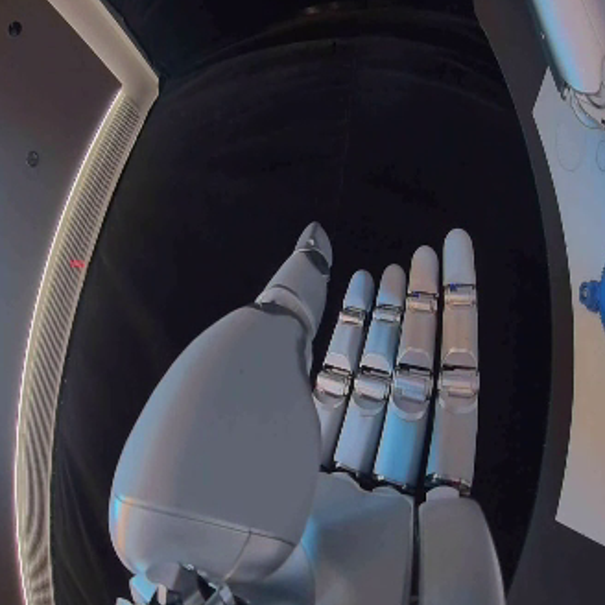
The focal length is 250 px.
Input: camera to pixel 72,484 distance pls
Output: 59.6 centimetres.
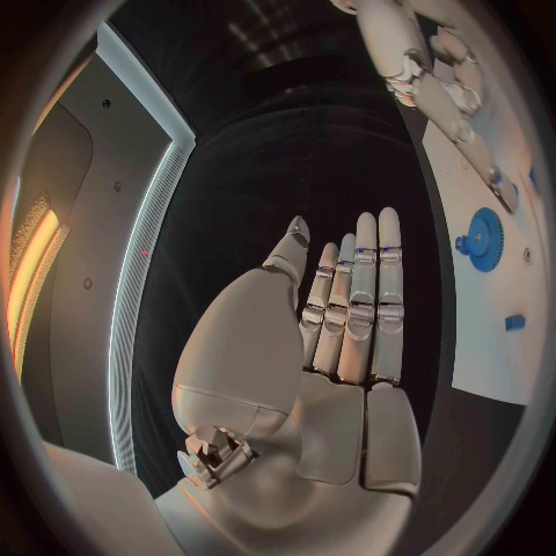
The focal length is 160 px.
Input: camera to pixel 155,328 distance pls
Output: 73.0 centimetres.
